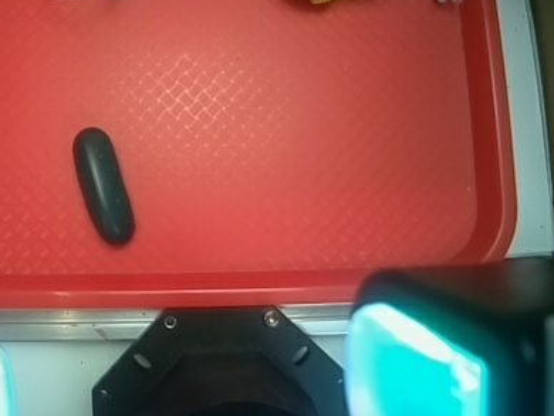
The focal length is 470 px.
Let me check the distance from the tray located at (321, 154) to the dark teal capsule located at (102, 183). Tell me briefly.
Close to 13.6 centimetres.
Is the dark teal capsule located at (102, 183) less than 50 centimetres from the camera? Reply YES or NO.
YES
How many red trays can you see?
Just one
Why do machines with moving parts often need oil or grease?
Lubrication reduces friction and wear between parts that rub together.
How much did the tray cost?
I can't tell its price from a photo.
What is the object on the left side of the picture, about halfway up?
A dark, smooth, capsule-shaped object
